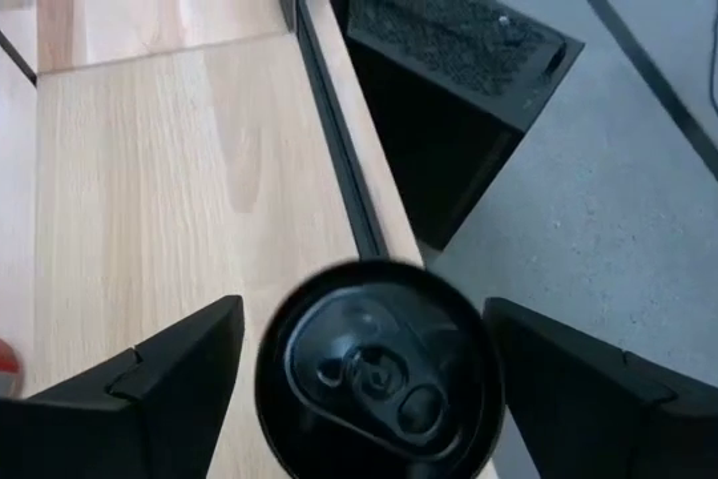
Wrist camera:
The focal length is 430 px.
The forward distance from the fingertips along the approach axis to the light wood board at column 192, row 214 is 6.5 inches.
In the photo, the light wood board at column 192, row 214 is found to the left of the gripper.
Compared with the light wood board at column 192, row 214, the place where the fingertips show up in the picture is lower.
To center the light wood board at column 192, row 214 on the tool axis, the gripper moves 3.8 inches to the left and 1.0 inches down.
